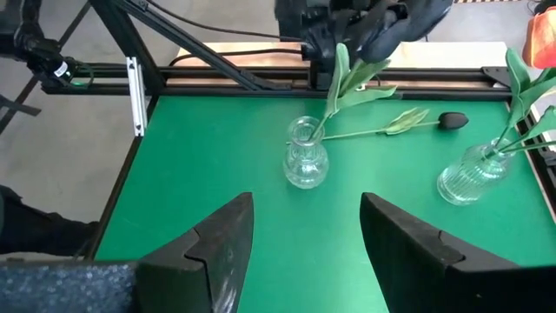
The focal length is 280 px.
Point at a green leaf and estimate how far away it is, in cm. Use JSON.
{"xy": [412, 116], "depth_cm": 53.8}
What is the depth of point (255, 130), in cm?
55.5
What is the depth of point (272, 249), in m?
0.436
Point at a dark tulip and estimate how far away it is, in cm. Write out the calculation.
Location: (453, 120)
Endpoints: (439, 121), (467, 121)
Size in pixels = 467 - 439 = 28 px
True size ≈ 4.7 cm
Depth = focal length × true size / size in pixels = 280 × 4.7 / 28 = 47.0 cm
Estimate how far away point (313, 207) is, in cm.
46.7
